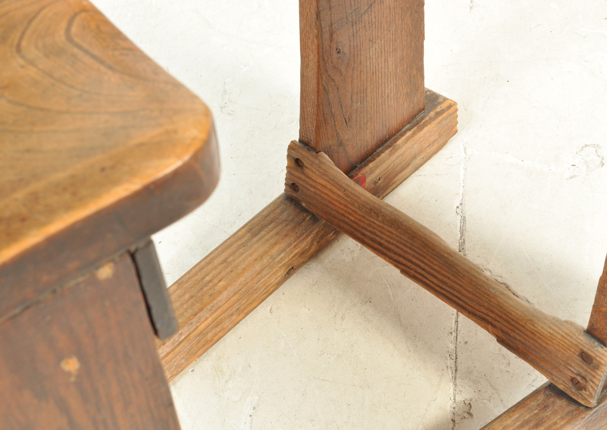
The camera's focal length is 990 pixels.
the wooden foot block seen at (284, 242) width across - 62 mm
the wooden foot block seen at (284, 242) camera depth - 932 mm
